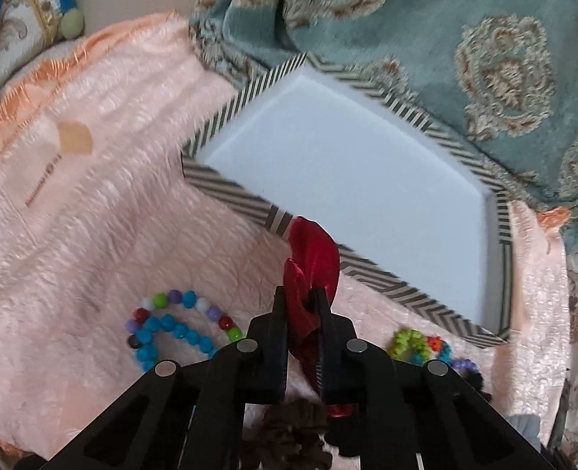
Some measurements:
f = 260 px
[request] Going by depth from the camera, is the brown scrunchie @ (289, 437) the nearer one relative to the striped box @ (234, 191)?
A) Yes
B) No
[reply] A)
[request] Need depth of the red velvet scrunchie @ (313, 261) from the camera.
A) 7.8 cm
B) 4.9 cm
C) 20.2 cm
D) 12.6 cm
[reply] D)
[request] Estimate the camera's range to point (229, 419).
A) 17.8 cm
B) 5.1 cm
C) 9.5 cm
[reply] B)
